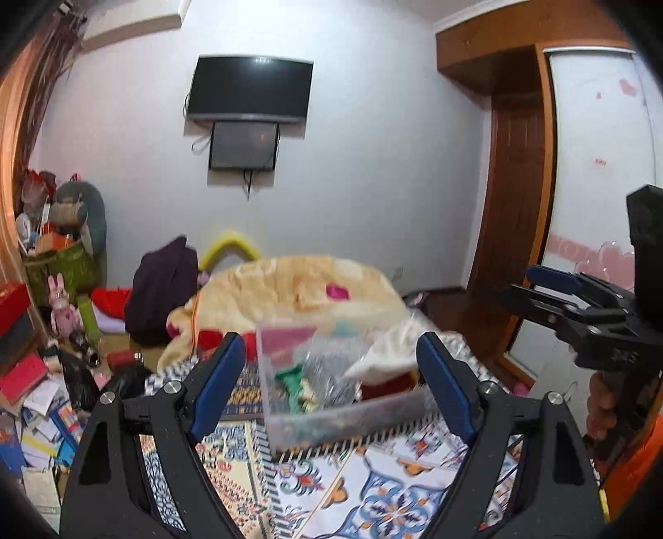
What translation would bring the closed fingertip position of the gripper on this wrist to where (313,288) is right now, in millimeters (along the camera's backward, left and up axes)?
(-722, 63, -36)

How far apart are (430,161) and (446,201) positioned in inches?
15.54

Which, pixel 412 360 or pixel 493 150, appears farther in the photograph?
pixel 493 150

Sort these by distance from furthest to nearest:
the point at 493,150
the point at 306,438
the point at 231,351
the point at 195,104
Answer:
the point at 493,150 → the point at 195,104 → the point at 306,438 → the point at 231,351

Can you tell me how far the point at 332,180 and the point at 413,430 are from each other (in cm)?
156.4

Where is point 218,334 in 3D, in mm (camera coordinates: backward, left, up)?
(-614, 302, -178)

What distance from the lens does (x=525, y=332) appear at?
3.806 feet

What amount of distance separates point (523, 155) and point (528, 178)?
215 millimetres

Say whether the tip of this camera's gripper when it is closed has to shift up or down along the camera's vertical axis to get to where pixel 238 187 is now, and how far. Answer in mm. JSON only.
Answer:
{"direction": "up", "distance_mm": 522}

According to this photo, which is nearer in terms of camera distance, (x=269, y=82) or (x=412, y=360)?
(x=412, y=360)

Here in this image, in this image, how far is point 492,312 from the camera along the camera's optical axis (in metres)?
1.992

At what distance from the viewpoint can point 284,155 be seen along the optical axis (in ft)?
4.784

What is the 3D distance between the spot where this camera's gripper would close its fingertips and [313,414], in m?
0.126

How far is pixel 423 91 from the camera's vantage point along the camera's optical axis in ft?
5.202

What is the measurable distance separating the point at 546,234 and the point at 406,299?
100.6 cm

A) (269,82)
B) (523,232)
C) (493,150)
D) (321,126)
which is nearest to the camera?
(269,82)

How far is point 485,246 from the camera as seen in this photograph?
2.094 meters

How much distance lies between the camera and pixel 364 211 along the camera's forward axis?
1.765 m

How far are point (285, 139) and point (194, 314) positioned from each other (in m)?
1.207

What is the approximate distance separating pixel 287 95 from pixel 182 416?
64.06 inches

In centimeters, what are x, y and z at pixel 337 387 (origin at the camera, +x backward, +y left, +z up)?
(-24.4, -0.5, -12.5)

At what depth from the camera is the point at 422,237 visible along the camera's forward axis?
201.9 cm

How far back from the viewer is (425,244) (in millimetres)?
2061

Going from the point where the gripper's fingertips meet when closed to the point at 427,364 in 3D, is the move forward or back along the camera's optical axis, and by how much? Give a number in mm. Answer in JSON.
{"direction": "back", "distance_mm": 30}

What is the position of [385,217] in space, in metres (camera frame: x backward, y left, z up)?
(-1.840, -0.393, 0.368)

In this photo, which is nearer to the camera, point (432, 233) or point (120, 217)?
point (120, 217)

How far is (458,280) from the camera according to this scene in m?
2.384
